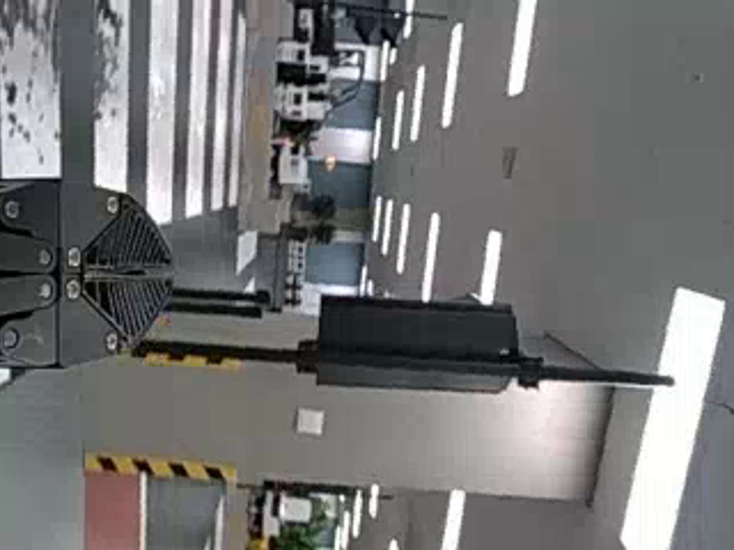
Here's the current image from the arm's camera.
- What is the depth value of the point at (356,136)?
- 12.74 m
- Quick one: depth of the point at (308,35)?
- 8.55 m
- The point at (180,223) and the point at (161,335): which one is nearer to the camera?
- the point at (161,335)
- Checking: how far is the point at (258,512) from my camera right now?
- 8.82 m
